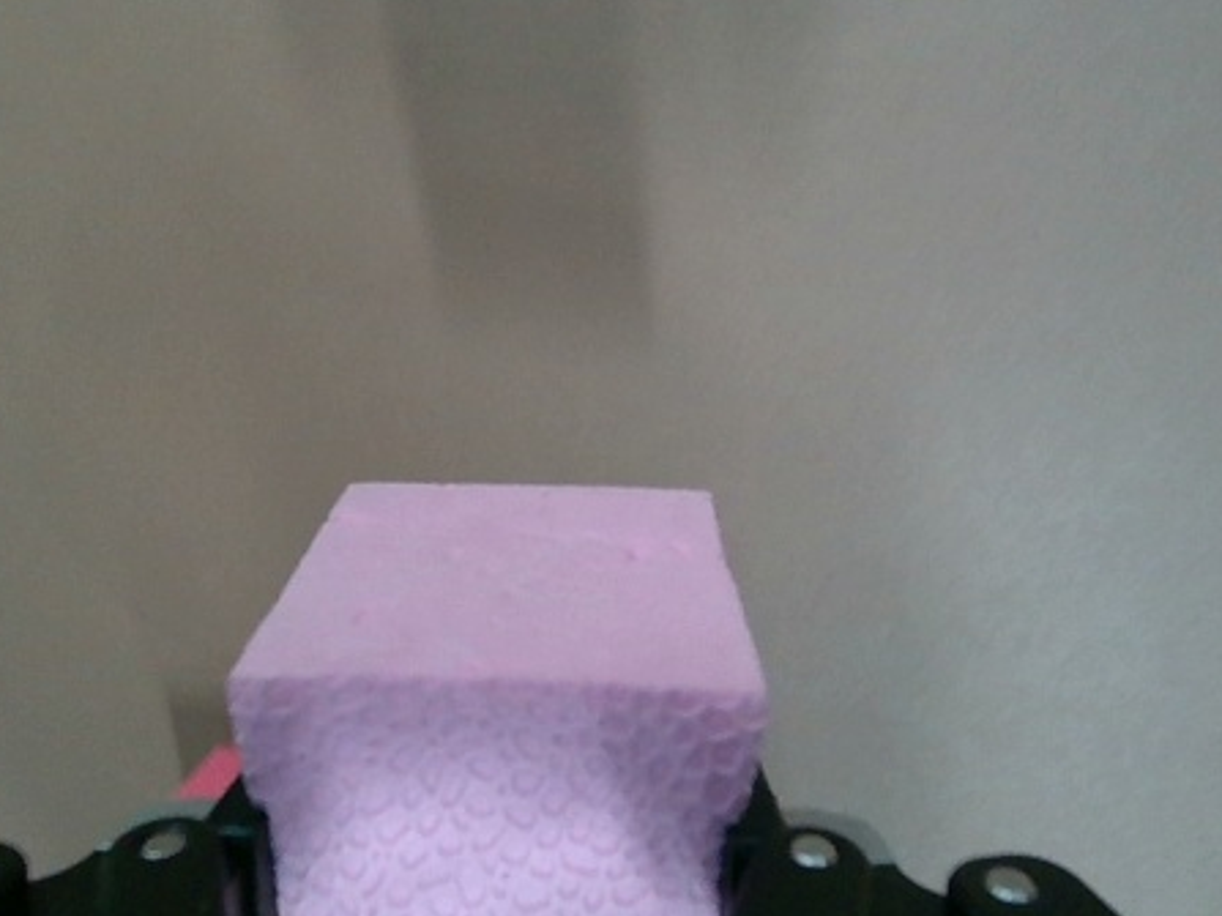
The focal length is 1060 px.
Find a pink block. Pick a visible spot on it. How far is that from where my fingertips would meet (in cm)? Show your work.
Where the fingertips would meet: pixel (516, 786), depth ≈ 16.4 cm
Pink block: pixel (498, 695), depth ≈ 11.6 cm
Forward = object depth − fingertip depth = 11.6 − 16.4 = -4.8 cm
Right of the fingertips ≈ 0.1 cm
Down from the fingertips ≈ -2.8 cm
Total distance = √(forward² + right² + down²) = √((-4.8)² + 0.1² + (-2.8)²) = 5.6 cm
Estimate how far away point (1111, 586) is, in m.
0.294
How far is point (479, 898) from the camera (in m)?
0.122
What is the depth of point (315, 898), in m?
0.124
